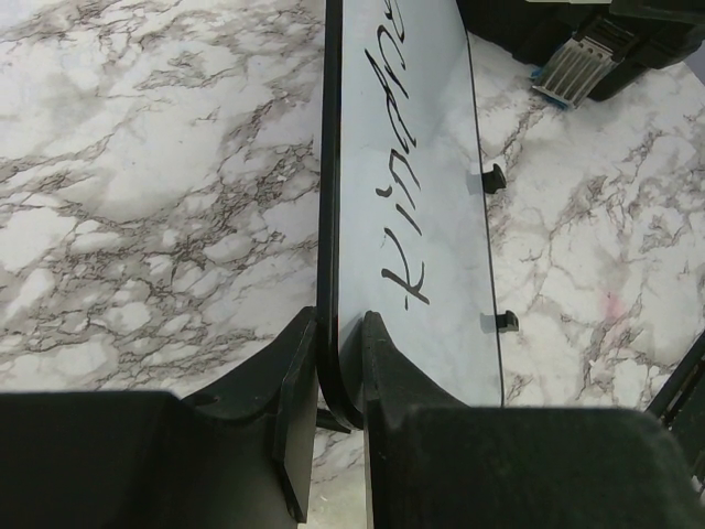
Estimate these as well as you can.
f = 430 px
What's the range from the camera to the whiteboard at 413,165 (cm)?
23.1 cm
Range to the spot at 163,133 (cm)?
38.0 cm
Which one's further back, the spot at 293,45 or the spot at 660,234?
the spot at 660,234
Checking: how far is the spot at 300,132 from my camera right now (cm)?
41.9 cm
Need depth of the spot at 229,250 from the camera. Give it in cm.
36.5 cm
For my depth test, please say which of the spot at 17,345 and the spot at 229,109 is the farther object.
the spot at 229,109
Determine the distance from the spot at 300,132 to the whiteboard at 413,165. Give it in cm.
22.0 cm
